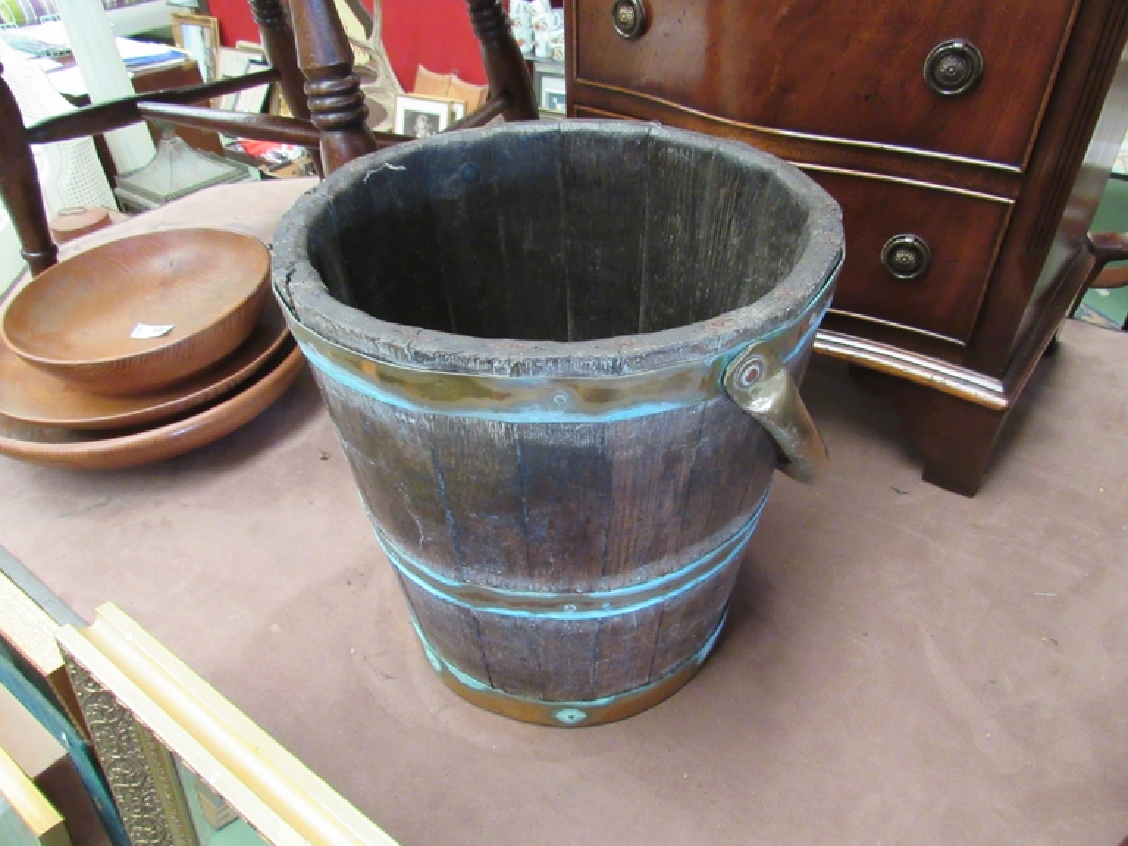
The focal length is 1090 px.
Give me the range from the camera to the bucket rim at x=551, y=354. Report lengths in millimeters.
546 millimeters
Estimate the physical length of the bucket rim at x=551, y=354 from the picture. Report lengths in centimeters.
29.8 centimeters
